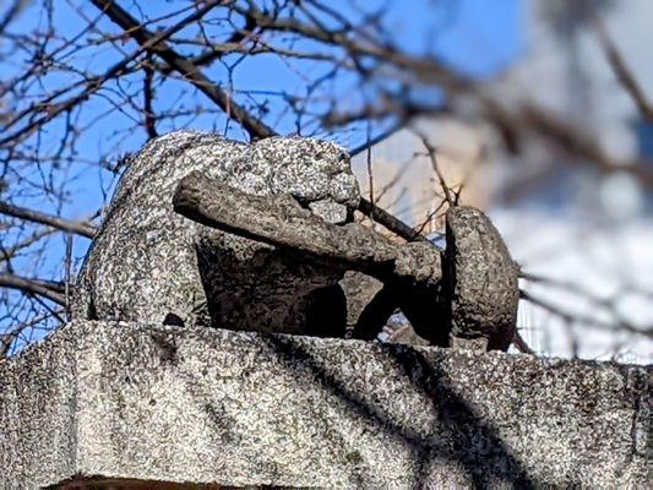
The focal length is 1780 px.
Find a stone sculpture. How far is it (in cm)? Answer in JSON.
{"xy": [286, 249], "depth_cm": 241.5}
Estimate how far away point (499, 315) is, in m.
2.51
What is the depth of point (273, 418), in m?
2.35
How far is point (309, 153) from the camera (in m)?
2.53
